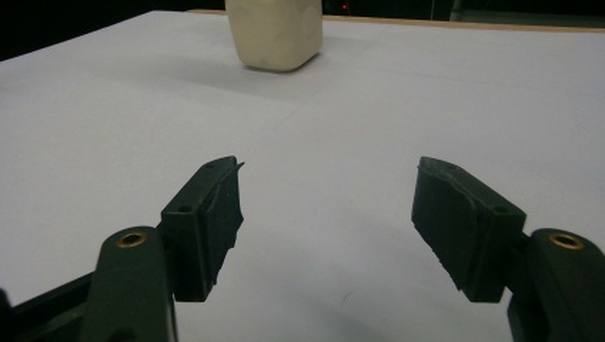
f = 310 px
Operator: Could you estimate how far the cup at (276, 33) is from the camera?
Robot: 295mm
Operator: Need depth of the surface at (398, 60) from the camera.
Robot: 326mm
Operator: How much farther than the surface at (76, 201) is the surface at (274, 59) from the camera?
Robot: 110mm
Operator: Which would the camera see as farther away: the surface at (234, 218) or the surface at (22, 94)?
Robot: the surface at (22, 94)
